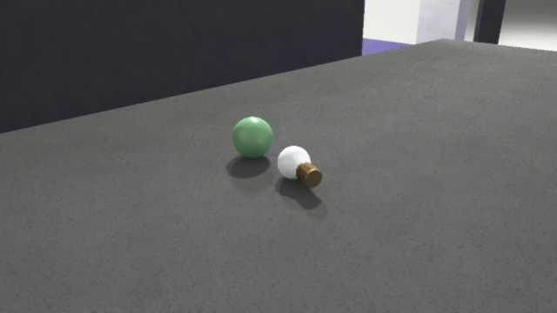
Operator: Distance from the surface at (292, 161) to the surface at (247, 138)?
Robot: Roughly 6.0 cm.
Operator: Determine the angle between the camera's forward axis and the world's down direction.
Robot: Roughly 67 deg.
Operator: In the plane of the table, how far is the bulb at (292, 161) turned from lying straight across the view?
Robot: Roughly 65 deg.
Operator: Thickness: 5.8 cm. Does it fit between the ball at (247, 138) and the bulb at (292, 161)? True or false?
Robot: False.
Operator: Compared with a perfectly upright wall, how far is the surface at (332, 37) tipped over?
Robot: Roughly 0 deg.
